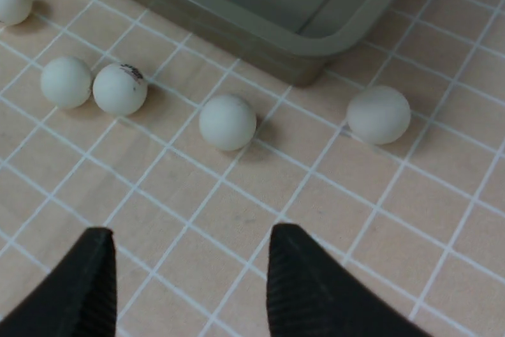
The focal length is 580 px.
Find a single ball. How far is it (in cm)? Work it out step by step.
Position in the image: (227, 122)
Endpoints: (206, 103), (250, 141)
Size in the image = √((250 - 206)² + (141 - 103)²) = 58 px
Actual size ≈ 4.0 cm
Depth = focal length · actual size / size in the image = 580 · 4.0 / 58 = 40.0 cm
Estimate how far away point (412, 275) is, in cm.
36.1
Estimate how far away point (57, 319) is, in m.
0.081
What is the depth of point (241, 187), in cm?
40.3
